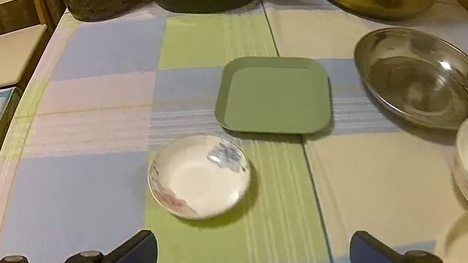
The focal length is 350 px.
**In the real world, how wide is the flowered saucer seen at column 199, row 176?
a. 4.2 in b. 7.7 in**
a.

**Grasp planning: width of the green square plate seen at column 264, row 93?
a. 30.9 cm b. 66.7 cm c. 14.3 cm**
c.

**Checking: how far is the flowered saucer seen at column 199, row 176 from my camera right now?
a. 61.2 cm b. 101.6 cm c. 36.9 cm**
c.

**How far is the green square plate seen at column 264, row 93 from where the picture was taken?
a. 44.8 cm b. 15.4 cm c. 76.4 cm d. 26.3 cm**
a.

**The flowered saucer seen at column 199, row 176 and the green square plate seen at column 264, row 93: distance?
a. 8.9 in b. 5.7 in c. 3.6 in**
b.

